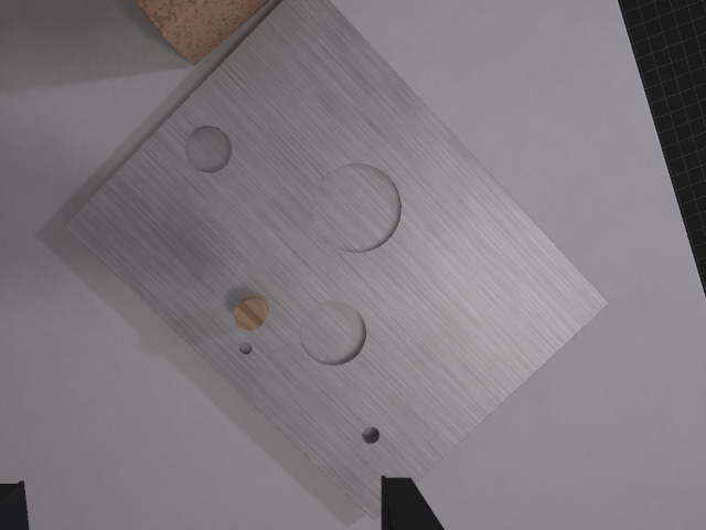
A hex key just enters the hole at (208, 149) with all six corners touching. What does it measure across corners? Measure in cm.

About 2 cm

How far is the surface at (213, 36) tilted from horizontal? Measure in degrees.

About 90 degrees

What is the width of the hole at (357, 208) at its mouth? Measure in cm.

About 4 cm

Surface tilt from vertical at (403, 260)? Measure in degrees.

About 90 degrees

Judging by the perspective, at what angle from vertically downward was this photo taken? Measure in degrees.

About 7 degrees

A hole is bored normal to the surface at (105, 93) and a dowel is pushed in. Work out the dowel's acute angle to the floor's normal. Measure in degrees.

About 0 degrees

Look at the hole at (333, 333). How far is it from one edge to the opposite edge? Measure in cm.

About 3 cm

